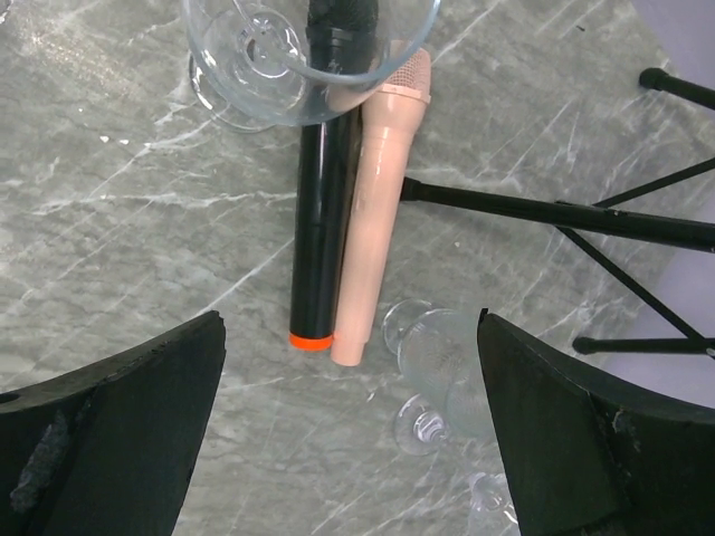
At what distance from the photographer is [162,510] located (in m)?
0.103

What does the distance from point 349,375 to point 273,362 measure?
0.068 metres

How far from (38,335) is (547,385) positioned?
1.024 feet

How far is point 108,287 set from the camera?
288mm

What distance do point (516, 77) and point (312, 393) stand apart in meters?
0.315

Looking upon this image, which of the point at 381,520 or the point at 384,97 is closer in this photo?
the point at 384,97

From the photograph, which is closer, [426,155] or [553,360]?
[553,360]

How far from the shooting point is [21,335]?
0.903ft

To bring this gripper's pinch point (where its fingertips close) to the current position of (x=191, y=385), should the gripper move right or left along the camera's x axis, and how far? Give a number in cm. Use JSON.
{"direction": "left", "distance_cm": 4.2}

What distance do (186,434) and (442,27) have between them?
33.0 centimetres

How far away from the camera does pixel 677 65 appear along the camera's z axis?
0.429 m

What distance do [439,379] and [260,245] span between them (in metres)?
0.170

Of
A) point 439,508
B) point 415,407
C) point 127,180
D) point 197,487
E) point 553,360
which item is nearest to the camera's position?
point 553,360

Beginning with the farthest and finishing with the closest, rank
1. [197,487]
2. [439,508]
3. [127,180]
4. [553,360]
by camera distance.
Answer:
[439,508]
[197,487]
[127,180]
[553,360]

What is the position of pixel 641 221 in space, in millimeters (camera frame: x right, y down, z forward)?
(149, -24, 235)

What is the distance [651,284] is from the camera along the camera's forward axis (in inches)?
19.67

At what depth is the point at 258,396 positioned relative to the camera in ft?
1.135

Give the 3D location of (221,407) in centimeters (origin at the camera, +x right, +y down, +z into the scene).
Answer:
(-11.1, 10.9, 33.6)

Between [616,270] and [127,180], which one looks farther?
[616,270]

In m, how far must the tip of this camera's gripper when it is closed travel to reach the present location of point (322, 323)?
0.172

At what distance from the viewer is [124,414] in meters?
0.088

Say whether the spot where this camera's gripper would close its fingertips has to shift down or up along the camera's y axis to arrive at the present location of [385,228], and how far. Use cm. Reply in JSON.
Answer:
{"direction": "up", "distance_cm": 4.5}

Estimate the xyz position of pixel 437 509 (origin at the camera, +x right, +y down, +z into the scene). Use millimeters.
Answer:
(74, 253, 452)

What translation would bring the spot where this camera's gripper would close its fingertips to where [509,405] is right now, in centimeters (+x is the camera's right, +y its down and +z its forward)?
(4.3, 1.8, -3.6)

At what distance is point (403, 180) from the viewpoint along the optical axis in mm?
316

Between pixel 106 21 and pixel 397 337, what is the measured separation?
0.301 meters

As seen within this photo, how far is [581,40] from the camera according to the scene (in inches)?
15.05
